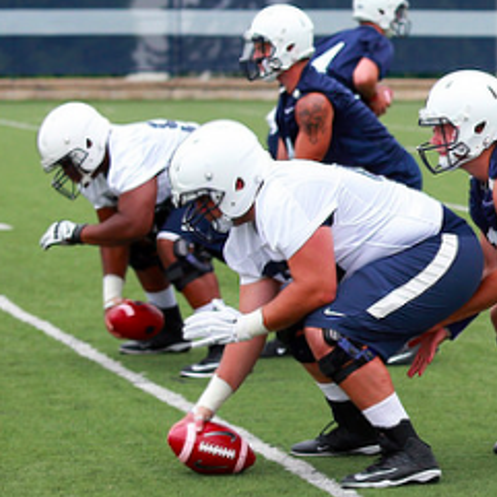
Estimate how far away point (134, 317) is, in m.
18.78
